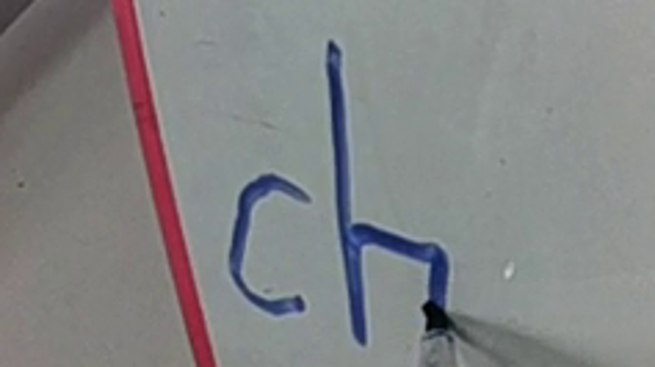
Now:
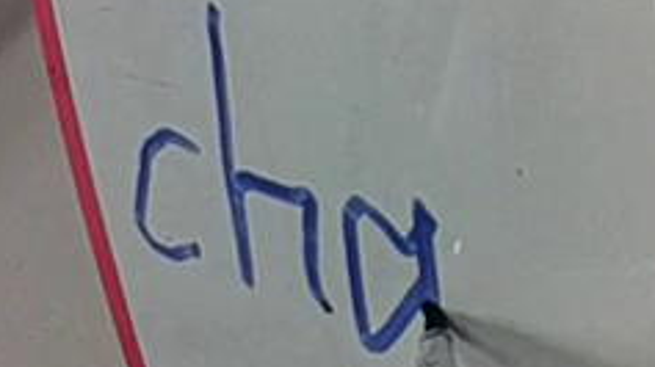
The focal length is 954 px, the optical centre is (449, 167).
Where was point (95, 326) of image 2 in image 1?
[153, 365]
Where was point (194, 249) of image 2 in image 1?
[298, 303]
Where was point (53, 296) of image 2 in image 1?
[108, 332]
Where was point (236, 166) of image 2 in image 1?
[353, 221]
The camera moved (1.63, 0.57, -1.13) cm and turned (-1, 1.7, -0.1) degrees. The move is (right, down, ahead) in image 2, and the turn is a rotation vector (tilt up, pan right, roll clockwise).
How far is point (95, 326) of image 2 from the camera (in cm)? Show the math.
In image 1: (153, 365)
Lens distortion: too large to triangulate
Estimated depth ≈ 34.1 cm
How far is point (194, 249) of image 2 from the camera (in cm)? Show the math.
In image 1: (298, 303)
Lens distortion: too large to triangulate
Estimated depth ≈ 16.8 cm
